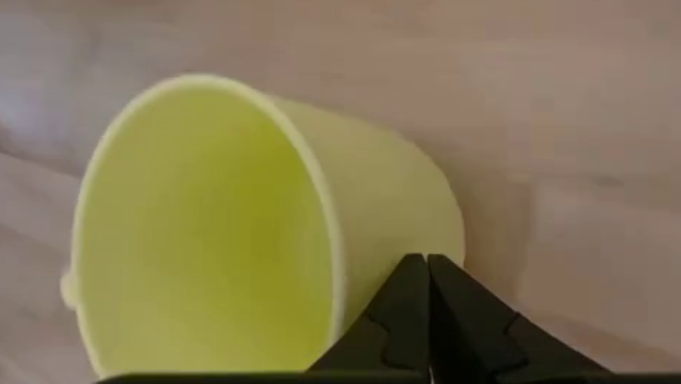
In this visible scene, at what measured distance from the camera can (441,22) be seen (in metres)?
0.174

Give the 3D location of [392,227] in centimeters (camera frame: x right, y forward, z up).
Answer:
(1.3, 11.5, -0.9)

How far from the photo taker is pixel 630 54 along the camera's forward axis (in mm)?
140

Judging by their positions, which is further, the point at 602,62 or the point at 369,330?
the point at 602,62

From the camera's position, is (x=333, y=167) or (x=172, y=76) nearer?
(x=333, y=167)

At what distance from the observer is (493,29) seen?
16.3 cm

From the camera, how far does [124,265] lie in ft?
0.452

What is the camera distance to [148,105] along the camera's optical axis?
0.121 meters

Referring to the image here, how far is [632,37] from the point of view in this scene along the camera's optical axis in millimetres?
140

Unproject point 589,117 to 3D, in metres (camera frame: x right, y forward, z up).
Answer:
(0.082, 0.146, 0.024)

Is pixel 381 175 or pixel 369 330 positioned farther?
pixel 381 175

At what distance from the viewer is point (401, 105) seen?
0.182m

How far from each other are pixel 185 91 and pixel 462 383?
93 mm

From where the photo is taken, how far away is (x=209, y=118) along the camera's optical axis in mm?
131

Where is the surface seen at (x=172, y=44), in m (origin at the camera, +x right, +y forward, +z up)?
(-0.086, 0.252, 0.076)

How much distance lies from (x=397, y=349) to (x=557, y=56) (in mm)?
129

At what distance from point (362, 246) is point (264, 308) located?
7.6cm

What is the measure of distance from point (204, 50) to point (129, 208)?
0.128 meters

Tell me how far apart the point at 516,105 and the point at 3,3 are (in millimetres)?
358

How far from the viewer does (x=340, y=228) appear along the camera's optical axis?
9.4cm

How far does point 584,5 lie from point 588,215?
70 mm

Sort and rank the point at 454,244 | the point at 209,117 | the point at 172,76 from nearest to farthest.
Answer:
1. the point at 209,117
2. the point at 454,244
3. the point at 172,76

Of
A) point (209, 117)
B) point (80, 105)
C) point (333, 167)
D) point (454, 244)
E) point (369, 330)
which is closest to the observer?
point (369, 330)
